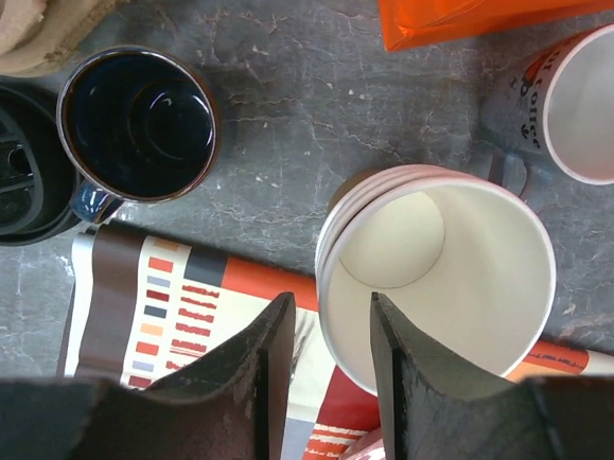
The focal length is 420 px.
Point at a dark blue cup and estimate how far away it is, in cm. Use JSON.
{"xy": [138, 120], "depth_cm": 22.7}
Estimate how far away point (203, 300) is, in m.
0.270
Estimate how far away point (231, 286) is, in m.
0.264
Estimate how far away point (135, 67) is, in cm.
18.0
